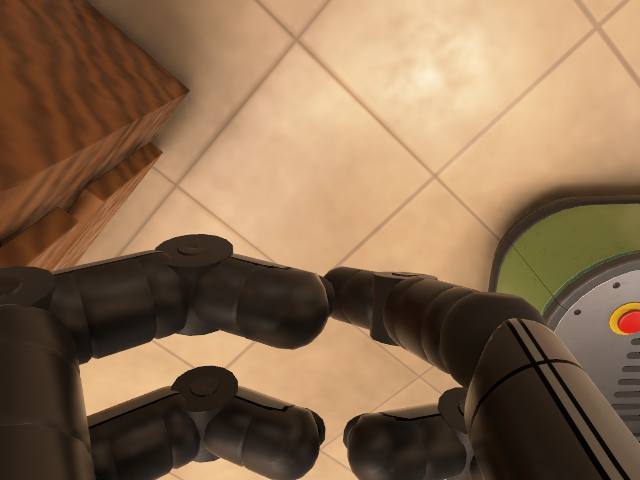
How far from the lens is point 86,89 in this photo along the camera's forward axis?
461 mm

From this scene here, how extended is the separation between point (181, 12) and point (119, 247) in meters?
0.406

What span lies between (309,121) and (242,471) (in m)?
0.824

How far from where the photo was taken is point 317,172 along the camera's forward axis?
29.16 inches

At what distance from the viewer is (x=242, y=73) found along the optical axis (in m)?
0.676

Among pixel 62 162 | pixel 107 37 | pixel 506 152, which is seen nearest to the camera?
pixel 62 162

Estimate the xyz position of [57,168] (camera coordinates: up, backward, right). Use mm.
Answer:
(57, -363, -209)

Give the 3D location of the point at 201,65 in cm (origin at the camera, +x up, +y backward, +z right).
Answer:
(25.7, -67.2, -17.4)

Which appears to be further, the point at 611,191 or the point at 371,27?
the point at 611,191

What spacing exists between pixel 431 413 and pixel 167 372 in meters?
0.924

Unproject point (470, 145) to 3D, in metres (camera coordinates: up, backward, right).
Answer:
(0.148, -0.717, 0.236)

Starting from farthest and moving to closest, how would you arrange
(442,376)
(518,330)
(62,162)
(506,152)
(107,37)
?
(442,376), (506,152), (107,37), (62,162), (518,330)

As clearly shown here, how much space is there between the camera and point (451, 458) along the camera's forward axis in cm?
10.0

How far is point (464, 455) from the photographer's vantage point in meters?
0.101

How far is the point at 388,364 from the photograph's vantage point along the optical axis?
91.5cm

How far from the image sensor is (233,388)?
0.110m

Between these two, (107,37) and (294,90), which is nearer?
(107,37)

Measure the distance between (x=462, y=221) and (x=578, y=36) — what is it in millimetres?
313

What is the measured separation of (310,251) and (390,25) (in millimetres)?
379

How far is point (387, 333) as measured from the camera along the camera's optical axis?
10.9cm

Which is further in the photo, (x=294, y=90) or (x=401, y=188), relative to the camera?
(x=401, y=188)

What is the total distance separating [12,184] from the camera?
0.302 m

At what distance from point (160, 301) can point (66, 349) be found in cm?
1.9
